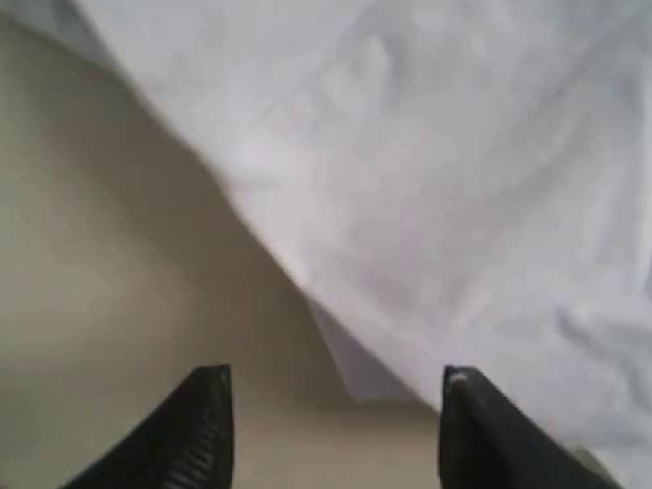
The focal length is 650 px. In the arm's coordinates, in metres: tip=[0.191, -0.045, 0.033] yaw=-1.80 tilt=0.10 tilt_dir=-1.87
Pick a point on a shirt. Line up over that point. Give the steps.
Shirt: pixel (469, 165)
Going straight down, the gripper lands at: (323, 308)
Gap right in the image: about 0.035 m
Gap up in the image: about 0.035 m
Image right, in the arm's axes = (cos(yaw), sin(yaw)) = (cos(-1.80), sin(-1.80)) = (-0.227, -0.974)
Image up, in the arm's axes = (-sin(yaw), cos(yaw)) = (0.974, -0.227)
Move = gap right * image right + gap up * image up = 0.035 * (-0.227, -0.974) + 0.035 * (0.974, -0.227) = (0.026, -0.042) m
Goal = tip + move = (0.191, -0.045) + (0.026, -0.042) = (0.217, -0.087) m
Distance to move = sqrt(0.026^2 + (-0.042)^2) = 0.049 m
Lined up to begin with (within 0.02 m)? 0.049 >= 0.02, so no
